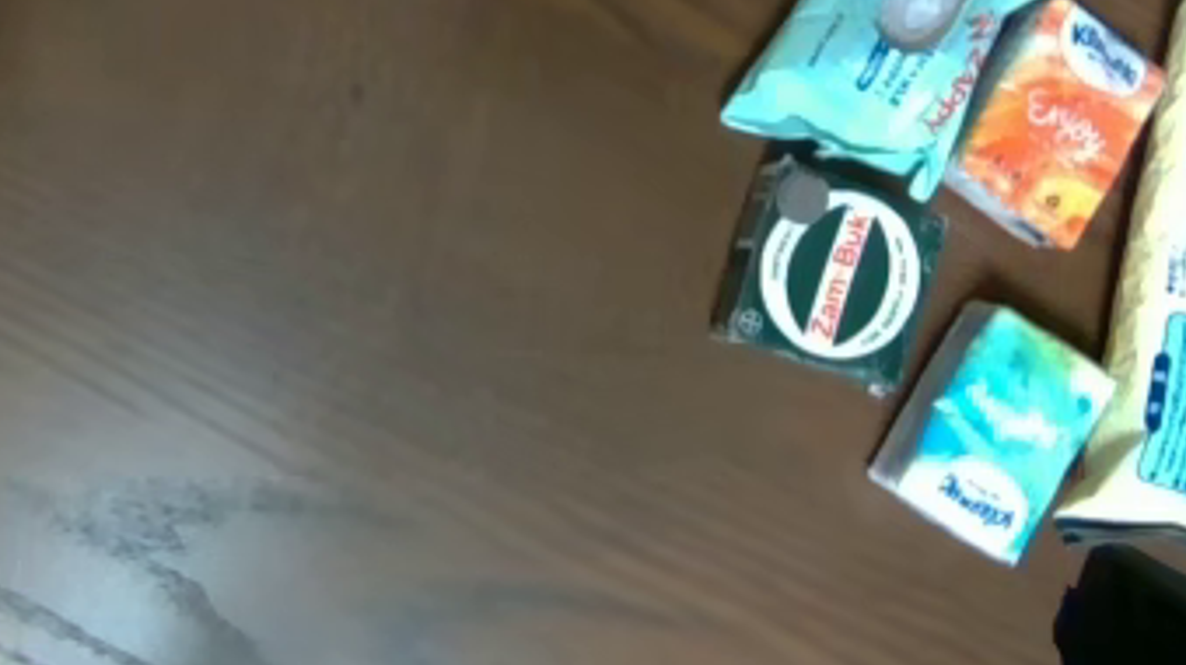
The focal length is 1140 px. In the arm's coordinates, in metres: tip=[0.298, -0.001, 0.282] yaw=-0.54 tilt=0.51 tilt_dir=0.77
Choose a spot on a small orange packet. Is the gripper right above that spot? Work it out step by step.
Small orange packet: at (1075, 89)
Going straight down, the gripper lands at: (377, 340)
Offset right in the picture ≈ 0.231 m
Offset up in the picture ≈ 0.087 m
Picture right, in the arm's axes = (cos(yaw), sin(yaw)) = (cos(-0.54), sin(-0.54)) = (0.858, -0.514)
Picture up, in the arm's axes = (-sin(yaw), cos(yaw)) = (0.514, 0.858)
Move = offset right × picture right + offset up × picture up = 0.231 × (0.858, -0.514) + 0.087 × (0.514, 0.858) = (0.243, -0.044) m
Goal = tip + move = (0.298, -0.001) + (0.243, -0.044) = (0.541, -0.045) m
Length of the move = √(0.243² + (-0.044)²) = 0.247 m
Lined up (within 0.02 m)? 0.247 ≥ 0.02, so no
